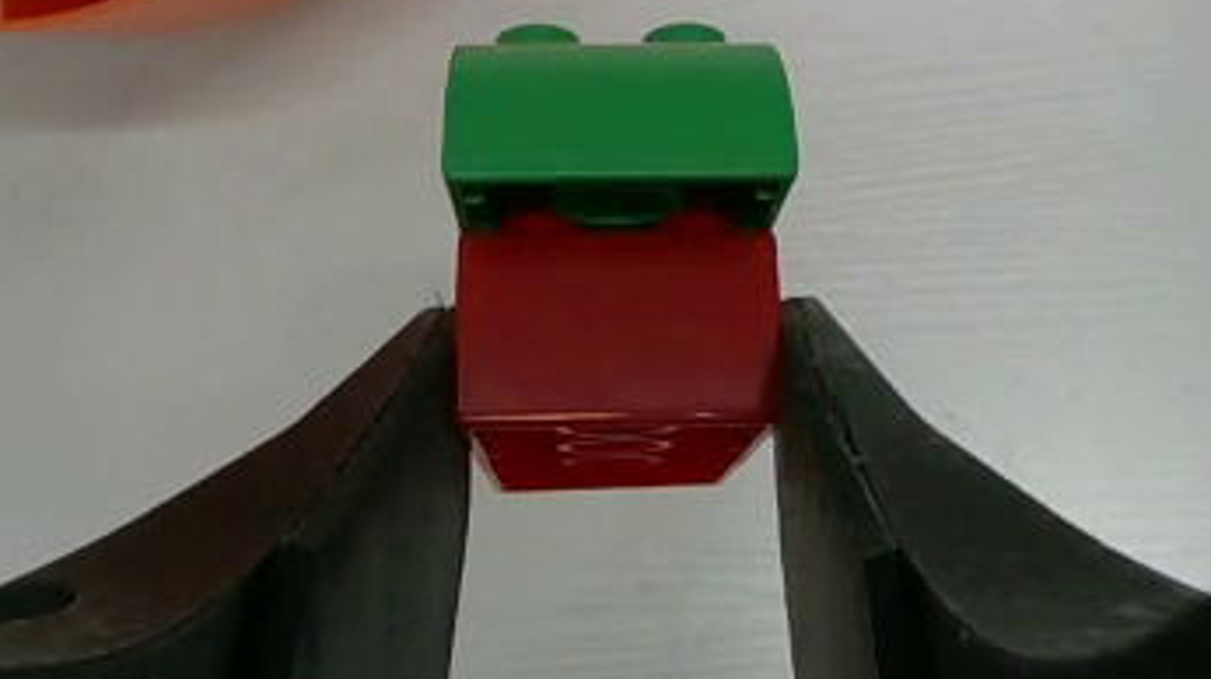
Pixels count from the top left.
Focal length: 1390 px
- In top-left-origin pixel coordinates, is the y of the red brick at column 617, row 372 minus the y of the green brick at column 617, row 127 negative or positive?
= positive
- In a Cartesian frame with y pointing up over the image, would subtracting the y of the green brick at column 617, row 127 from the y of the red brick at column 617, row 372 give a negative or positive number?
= negative
